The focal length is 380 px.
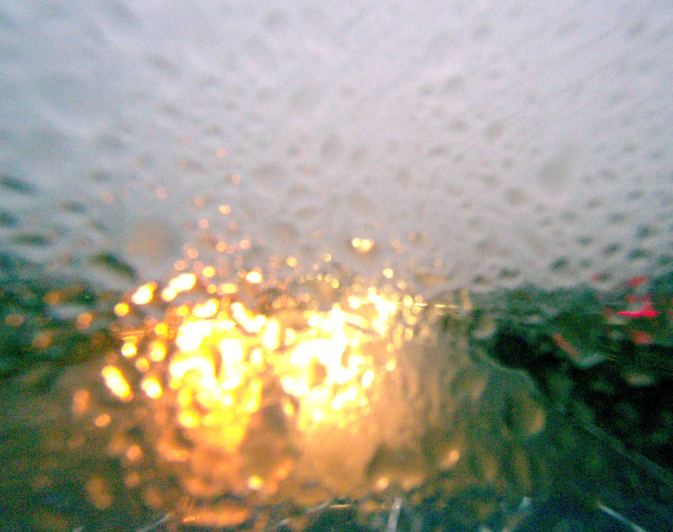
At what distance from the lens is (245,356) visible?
13.2 meters

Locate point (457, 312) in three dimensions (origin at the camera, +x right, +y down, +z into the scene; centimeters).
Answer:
(789, 291, 2324)

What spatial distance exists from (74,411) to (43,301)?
85.0 m

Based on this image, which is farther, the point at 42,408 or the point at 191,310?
the point at 191,310

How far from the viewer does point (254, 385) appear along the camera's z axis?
8.39 meters

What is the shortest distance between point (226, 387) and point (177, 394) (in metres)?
0.89

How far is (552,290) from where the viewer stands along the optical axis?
44.7 meters

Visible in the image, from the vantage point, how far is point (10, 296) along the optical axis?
68035 mm

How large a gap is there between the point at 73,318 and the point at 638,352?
1910 inches

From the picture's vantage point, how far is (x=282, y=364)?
1093cm

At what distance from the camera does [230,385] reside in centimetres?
853

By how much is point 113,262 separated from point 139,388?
11.7 meters

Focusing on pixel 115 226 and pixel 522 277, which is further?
pixel 522 277

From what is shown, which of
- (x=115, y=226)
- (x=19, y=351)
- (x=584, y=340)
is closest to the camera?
(x=584, y=340)

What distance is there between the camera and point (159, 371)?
36.6 ft

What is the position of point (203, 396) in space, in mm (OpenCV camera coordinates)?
(-2447, 2523, 7621)

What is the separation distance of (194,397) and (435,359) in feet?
20.0

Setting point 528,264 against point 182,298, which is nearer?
point 528,264

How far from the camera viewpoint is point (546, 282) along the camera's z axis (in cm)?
4511

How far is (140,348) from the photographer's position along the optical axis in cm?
1777

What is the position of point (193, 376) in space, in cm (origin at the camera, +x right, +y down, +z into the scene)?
(-345, 282, 1006)

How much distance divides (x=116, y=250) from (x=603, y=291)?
5538cm

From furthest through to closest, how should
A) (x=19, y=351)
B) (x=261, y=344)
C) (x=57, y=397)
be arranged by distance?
(x=261, y=344) > (x=19, y=351) > (x=57, y=397)
